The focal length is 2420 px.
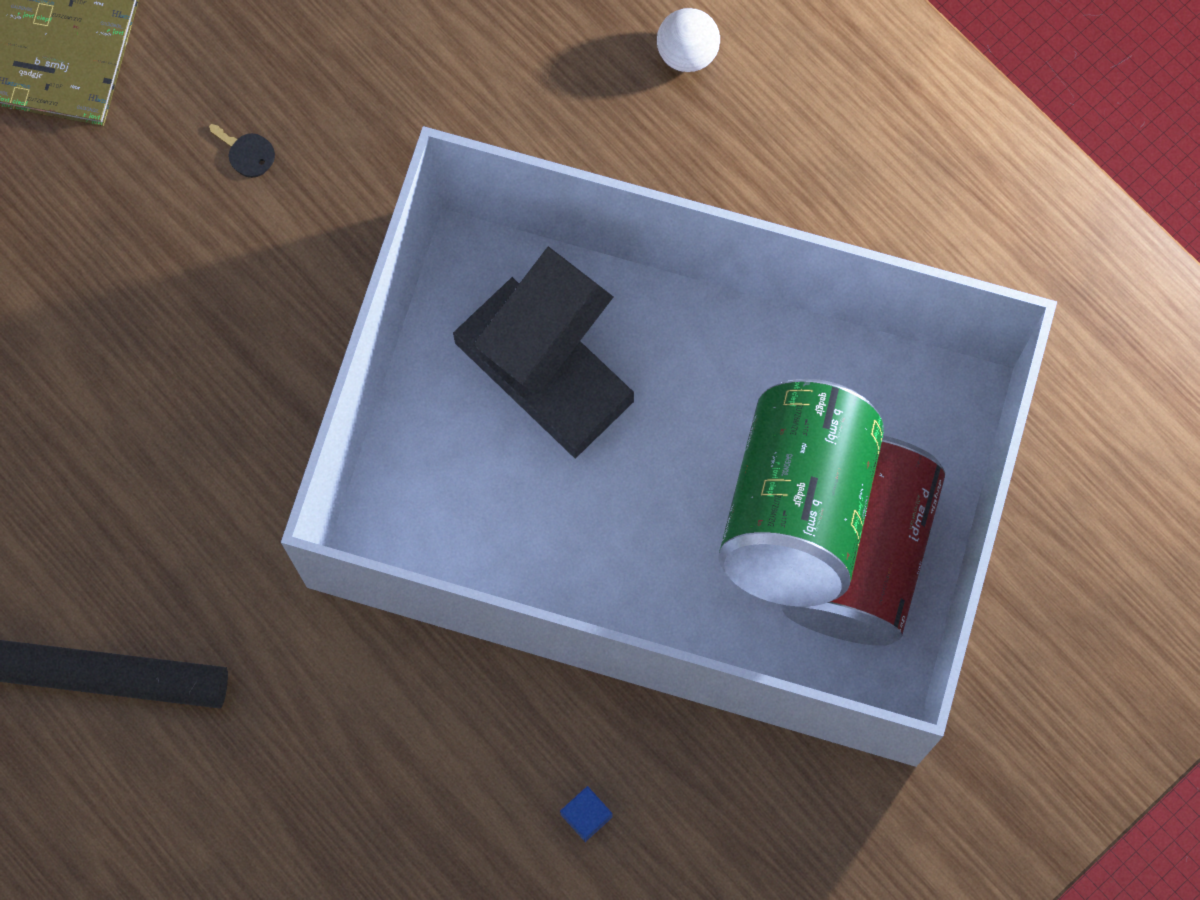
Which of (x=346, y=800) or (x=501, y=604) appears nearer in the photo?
(x=501, y=604)

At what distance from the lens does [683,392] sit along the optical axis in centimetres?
148.9

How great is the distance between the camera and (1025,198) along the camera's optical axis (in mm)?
1525

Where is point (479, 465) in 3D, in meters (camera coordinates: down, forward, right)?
(0.009, 1.478, -0.074)

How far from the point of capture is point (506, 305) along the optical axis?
56.73 inches

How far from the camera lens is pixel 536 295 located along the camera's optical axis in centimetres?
143.6

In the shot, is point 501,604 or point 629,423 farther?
point 629,423

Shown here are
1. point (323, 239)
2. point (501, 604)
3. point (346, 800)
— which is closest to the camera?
point (501, 604)

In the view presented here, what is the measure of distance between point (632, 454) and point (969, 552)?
0.21m

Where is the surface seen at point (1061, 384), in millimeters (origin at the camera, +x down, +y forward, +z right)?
(-40, 1493, 285)

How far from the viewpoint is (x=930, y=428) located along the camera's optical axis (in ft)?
4.86

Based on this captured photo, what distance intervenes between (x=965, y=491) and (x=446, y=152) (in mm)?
375

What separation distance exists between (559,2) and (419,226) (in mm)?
202

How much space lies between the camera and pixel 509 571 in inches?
57.48

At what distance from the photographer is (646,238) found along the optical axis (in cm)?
146.5

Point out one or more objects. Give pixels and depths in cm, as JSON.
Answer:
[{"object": "key", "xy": [247, 152], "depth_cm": 153.2}, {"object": "ball", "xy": [688, 40], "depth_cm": 151.4}]

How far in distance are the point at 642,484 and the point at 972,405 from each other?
209 mm

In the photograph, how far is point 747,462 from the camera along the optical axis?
1.35 metres
